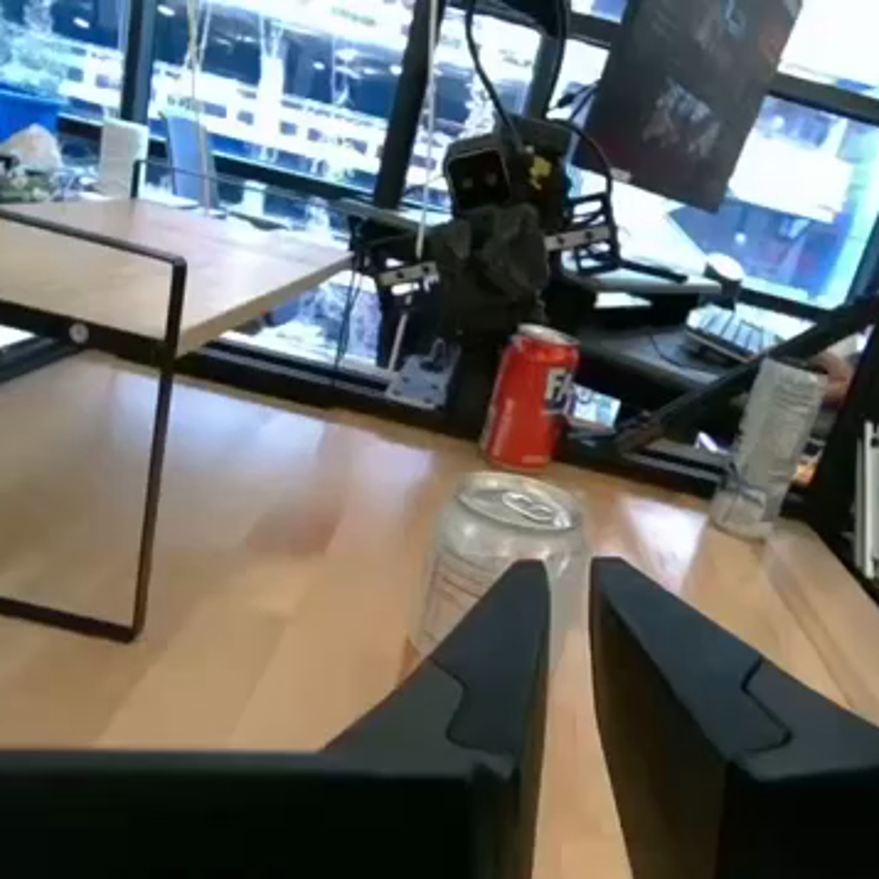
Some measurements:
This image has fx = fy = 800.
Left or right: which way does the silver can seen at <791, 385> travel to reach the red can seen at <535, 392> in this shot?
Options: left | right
left
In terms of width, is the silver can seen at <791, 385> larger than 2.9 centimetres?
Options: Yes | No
Yes
